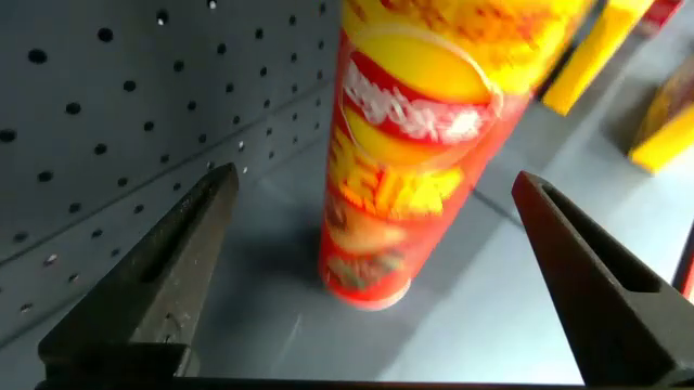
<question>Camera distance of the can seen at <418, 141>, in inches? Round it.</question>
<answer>It's 4 inches away.</answer>
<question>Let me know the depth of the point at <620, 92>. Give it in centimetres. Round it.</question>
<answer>The depth is 39 centimetres.</answer>
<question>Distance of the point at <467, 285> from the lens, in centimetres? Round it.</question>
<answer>24 centimetres from the camera.</answer>
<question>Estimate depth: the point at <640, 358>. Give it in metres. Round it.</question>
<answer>That's 0.07 metres.</answer>
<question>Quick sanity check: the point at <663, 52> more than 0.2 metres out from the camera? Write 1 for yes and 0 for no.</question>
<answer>1</answer>
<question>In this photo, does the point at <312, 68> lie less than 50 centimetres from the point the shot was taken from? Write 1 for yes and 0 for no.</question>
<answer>1</answer>
